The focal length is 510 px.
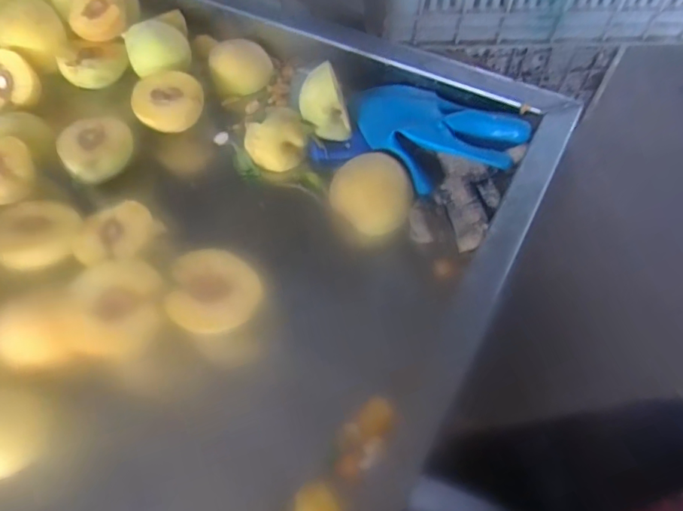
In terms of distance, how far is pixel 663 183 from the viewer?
1196 millimetres

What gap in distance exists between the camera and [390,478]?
0.331 metres

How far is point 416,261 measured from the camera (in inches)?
16.77

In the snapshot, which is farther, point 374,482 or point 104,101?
point 104,101

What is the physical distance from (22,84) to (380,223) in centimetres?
39.2

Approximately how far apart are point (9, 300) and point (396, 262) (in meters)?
0.299

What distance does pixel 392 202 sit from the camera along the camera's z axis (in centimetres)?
44.1

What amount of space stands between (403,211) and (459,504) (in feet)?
0.900

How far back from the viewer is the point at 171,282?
15.17 inches

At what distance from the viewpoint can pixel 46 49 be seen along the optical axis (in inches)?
20.90

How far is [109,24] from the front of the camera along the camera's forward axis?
1.758 ft

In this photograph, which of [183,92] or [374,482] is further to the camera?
[183,92]

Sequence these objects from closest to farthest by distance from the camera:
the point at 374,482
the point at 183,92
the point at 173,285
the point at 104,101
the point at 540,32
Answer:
the point at 374,482 → the point at 173,285 → the point at 183,92 → the point at 104,101 → the point at 540,32

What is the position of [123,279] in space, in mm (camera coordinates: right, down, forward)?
(-162, 18, 382)

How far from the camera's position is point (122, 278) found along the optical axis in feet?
1.261

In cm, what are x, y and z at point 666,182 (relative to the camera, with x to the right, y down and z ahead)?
(75.3, -17.0, 118.5)

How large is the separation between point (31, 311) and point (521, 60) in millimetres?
749

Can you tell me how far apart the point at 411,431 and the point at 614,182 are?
123.9cm

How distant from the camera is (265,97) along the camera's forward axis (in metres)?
0.525

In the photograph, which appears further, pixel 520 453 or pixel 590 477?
pixel 520 453

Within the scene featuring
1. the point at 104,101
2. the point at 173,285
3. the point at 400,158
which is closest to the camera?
the point at 173,285

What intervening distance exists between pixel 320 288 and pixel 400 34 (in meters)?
0.462

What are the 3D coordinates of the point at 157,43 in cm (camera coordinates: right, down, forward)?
(-18.9, -21.7, 52.6)
